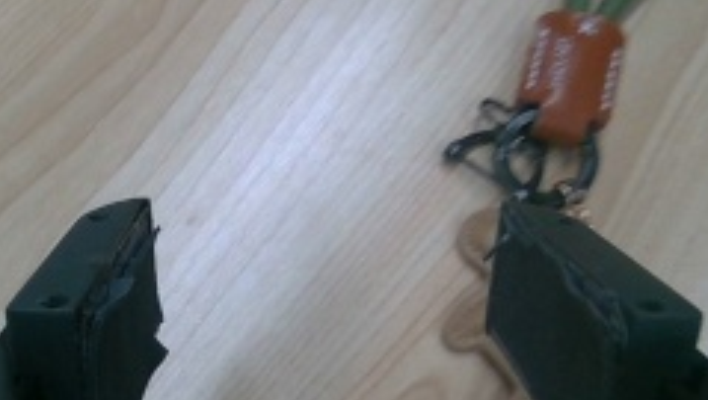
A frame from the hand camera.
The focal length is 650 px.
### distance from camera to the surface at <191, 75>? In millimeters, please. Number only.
187

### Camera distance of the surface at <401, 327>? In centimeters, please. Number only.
16.6

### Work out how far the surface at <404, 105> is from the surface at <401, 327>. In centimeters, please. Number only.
6.5

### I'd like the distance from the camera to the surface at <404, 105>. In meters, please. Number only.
0.192

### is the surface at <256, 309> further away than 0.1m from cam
Yes.

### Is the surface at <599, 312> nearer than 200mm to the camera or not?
Yes.

